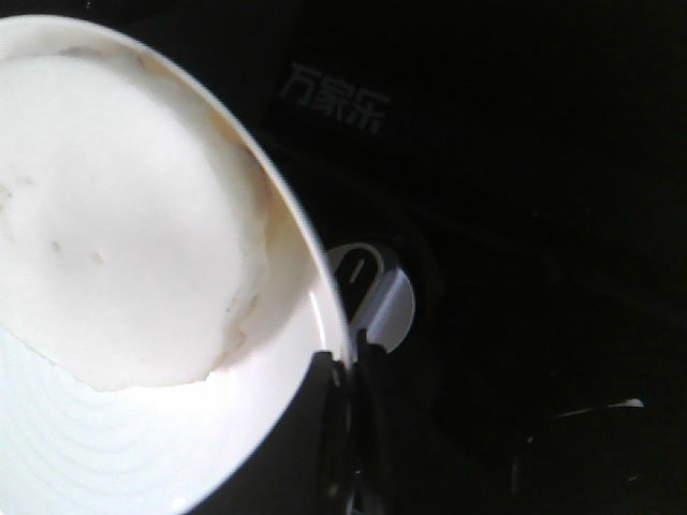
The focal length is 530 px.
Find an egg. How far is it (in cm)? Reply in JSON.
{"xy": [134, 211], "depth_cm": 12.7}
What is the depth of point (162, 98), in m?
0.12
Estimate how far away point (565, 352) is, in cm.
18.1
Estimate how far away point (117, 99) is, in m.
0.12
